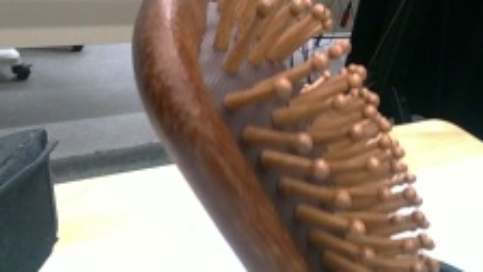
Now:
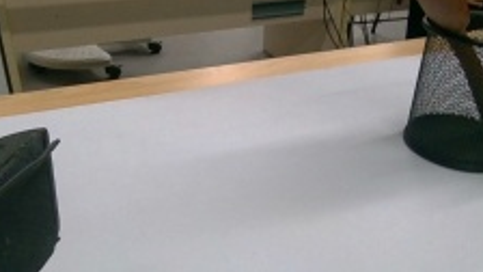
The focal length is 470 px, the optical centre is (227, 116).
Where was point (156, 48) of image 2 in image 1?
[77, 47]
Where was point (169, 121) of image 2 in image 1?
out of view
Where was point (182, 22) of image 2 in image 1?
[95, 31]
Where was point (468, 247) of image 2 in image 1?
out of view
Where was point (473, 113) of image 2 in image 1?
out of view
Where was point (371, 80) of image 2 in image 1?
hidden
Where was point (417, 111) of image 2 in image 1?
out of view
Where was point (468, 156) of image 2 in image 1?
out of view
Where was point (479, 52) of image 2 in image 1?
out of view
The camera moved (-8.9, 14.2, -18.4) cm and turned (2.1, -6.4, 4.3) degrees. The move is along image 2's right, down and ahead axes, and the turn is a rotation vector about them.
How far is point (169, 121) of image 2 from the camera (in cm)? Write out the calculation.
Match in image 1: out of view, so can't triangulate
Depth by eye ≈ 40.2 cm
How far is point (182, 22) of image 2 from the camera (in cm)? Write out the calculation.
Match in image 1: (95, 31)
Lens distortion: small
Without the rotation = (95, 31) rotated by (-2.1, 6.4, -4.3) degrees = (146, 58)
Shift in x = 146 - 182 = -36 px
Pixels from centre = 146 - 227 = -81 px
Depth = (focal length * move right - pixels from centre * move ahead) / shift = (470 * (-8.9) - (-81) * (-18.4)) / (-36) = (-4183 - 1490.4) / (-36) = -5673.4 / (-36) = 157.6 cm
